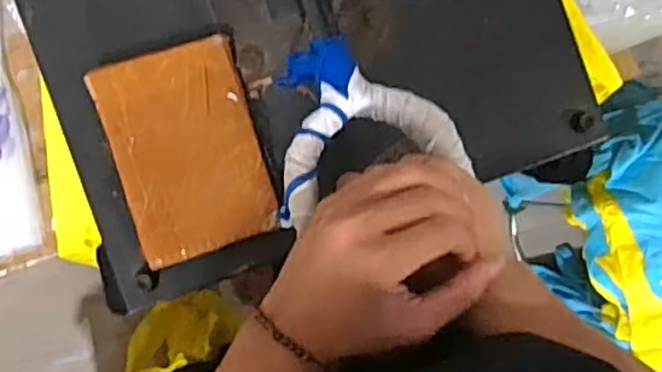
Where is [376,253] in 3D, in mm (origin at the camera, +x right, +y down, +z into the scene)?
(23, 35, 352)

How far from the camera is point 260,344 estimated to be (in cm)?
38.6

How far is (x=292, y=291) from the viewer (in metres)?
0.38

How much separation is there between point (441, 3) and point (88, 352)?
3.799 feet

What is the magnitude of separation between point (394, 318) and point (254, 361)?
8.4cm

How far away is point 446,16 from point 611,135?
59.7 centimetres

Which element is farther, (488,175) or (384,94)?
(488,175)

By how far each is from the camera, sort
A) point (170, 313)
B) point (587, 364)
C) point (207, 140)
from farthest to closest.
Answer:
point (170, 313)
point (207, 140)
point (587, 364)

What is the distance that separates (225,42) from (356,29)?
9.8cm

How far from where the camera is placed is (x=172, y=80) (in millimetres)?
502

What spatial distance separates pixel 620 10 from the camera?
66.6cm

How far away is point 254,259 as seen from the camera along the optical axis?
0.53 m

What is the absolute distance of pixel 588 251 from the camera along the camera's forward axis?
1.02m

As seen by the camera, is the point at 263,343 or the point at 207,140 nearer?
the point at 263,343

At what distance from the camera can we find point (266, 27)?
51.2 centimetres

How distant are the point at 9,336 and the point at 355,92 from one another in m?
1.20

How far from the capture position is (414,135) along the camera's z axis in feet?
1.47

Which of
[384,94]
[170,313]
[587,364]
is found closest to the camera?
[587,364]

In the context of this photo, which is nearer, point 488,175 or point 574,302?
point 488,175

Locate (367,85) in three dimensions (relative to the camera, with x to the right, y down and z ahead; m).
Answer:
(0.024, -0.065, 0.442)

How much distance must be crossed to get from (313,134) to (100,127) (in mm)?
172

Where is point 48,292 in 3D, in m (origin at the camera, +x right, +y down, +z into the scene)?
(-0.573, 0.217, 1.390)

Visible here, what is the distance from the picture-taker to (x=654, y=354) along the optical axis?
1.02 metres
